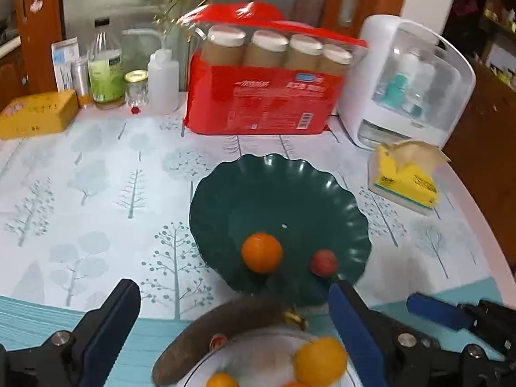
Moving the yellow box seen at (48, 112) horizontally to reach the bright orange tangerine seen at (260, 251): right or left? right
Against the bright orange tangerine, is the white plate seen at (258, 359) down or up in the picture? down
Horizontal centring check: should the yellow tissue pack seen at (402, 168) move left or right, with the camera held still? left
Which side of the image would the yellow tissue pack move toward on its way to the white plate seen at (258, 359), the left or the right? left
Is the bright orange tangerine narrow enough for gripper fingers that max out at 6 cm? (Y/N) Y
